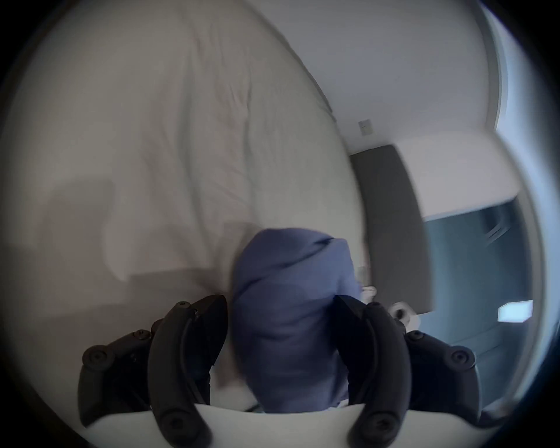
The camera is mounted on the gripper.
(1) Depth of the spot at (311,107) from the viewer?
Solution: Approx. 0.448 m
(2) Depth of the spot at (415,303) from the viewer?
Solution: Approx. 0.770 m
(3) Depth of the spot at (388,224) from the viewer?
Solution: Approx. 1.073 m
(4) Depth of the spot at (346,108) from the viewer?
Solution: Approx. 1.087 m
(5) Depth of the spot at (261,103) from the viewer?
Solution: Approx. 0.176 m
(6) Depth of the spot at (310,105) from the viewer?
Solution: Approx. 0.440 m
